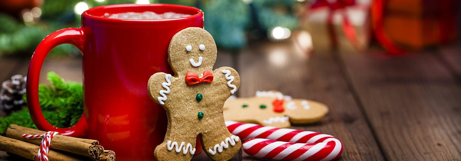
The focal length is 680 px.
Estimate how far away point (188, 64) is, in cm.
42.8
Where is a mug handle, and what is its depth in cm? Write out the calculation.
Position in the image: (35, 75)
Edge pixels: (51, 130), (55, 31)
Size in the image = sqrt((55 - 51)^2 + (130 - 31)^2) = 99 px
True size ≈ 6.3 cm
Depth = focal length * true size / size in the image = 680 * 6.3 / 99 = 43.3 cm
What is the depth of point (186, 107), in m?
0.429
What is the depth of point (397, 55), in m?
0.741
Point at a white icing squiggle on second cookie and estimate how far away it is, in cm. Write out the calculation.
Position in the image: (273, 95)
Edge pixels: (256, 92), (291, 98)
Size in the image = sqrt((291 - 256)^2 + (98 - 92)^2) = 36 px
True size ≈ 3.1 cm
Depth = focal length * true size / size in the image = 680 * 3.1 / 36 = 58.6 cm
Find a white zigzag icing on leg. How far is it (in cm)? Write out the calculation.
Position in the image: (224, 144)
Edge pixels: (209, 152), (238, 137)
Size in the image = sqrt((238 - 209)^2 + (152 - 137)^2) = 33 px
True size ≈ 2.1 cm
Depth = focal length * true size / size in the image = 680 * 2.1 / 33 = 43.3 cm
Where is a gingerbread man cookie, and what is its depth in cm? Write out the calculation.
Position in the image: (274, 110)
Edge pixels: (224, 108), (327, 111)
Size in the image = sqrt((327 - 224)^2 + (111 - 108)^2) = 103 px
True size ≈ 8.2 cm
Depth = focal length * true size / size in the image = 680 * 8.2 / 103 = 54.1 cm
